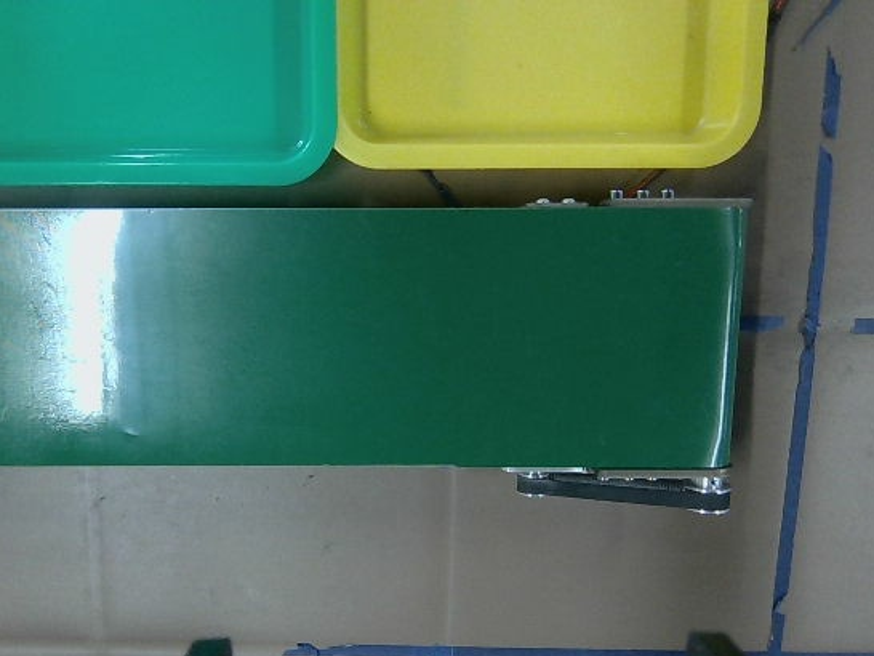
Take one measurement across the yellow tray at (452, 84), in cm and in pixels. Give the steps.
Physical span ≈ 25.1 cm
Edge pixels: (340, 84), (761, 84)
Span in the image = 761 - 340 = 421 px
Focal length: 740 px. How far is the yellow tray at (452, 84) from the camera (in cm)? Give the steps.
Distance from the camera = focal length × physical span / span in the image = 740 × 25.1 / 421 = 44.1 cm
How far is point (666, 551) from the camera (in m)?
0.52
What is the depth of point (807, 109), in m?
0.47
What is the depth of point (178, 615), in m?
0.53
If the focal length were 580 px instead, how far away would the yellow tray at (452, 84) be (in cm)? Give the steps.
Distance from the camera = focal length × physical span / span in the image = 580 × 25.1 / 421 = 34.6 cm
